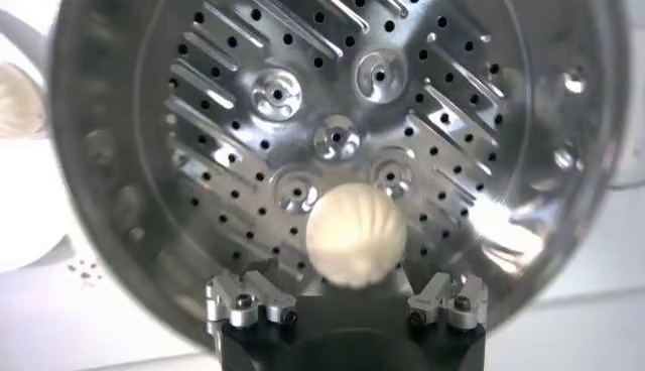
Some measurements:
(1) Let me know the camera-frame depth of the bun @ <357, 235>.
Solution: 228 millimetres.
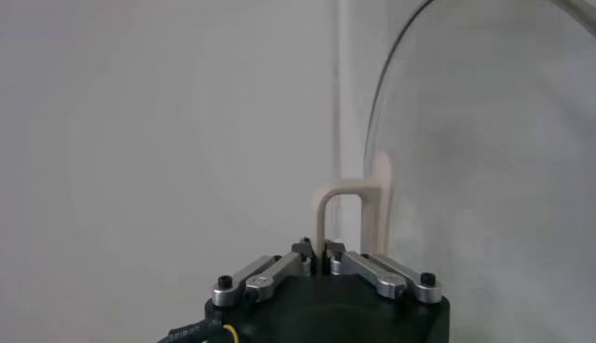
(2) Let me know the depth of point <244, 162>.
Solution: 497 millimetres.
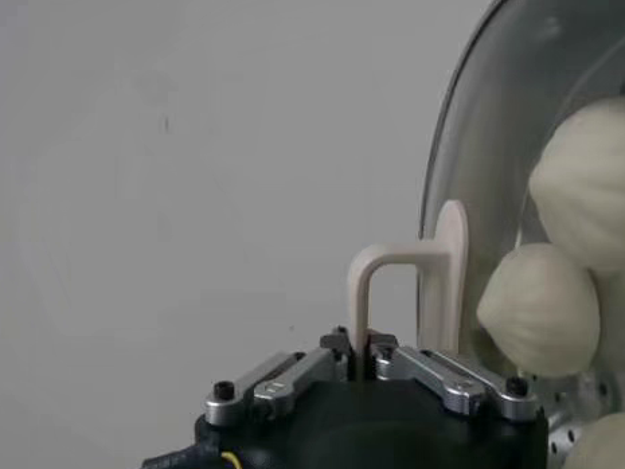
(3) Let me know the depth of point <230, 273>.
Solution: 499 millimetres.
